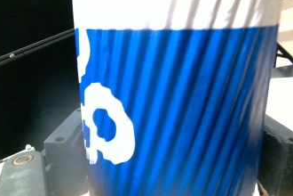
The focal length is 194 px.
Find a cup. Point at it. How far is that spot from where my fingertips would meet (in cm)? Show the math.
Where the fingertips would meet: at (163, 114), depth: about 11.2 cm
Cup: at (173, 114), depth: about 4.9 cm
Forward = object depth - fingertip depth = 4.9 - 11.2 = -6.3 cm
Right of the fingertips: about -0.2 cm
Down from the fingertips: about -0.4 cm
Distance = sqrt(forward^2 + right^2 + down^2) = sqrt((-6.3)^2 + (-0.2)^2 + (-0.4)^2) = 6.3 cm
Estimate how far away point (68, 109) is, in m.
1.254
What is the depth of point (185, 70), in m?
0.047
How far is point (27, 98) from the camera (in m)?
1.105
